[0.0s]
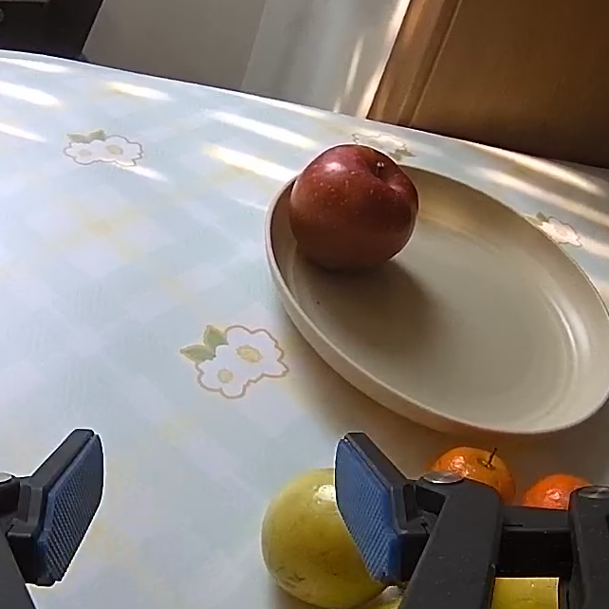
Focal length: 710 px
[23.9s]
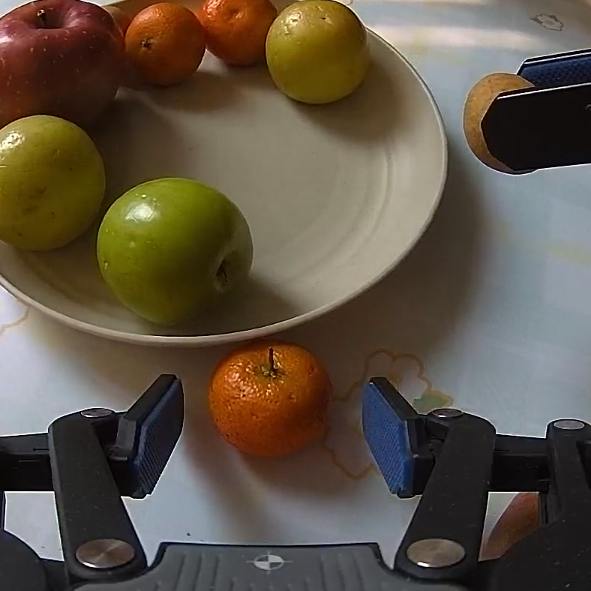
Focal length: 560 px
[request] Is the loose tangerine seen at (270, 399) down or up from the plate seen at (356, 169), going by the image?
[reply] Down.
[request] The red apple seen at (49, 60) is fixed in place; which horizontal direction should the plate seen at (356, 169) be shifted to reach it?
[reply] Left.
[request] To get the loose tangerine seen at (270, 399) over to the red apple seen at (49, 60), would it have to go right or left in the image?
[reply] Left.
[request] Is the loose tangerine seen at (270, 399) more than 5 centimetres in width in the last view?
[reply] Nope.
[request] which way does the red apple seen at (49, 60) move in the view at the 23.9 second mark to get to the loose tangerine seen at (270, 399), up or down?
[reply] Down.
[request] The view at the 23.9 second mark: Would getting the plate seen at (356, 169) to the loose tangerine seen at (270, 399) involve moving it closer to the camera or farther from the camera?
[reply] Closer.
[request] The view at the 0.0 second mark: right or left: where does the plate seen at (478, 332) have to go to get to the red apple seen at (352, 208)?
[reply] Left.
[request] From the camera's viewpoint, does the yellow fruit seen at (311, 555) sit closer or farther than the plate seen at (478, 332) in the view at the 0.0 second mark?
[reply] Closer.
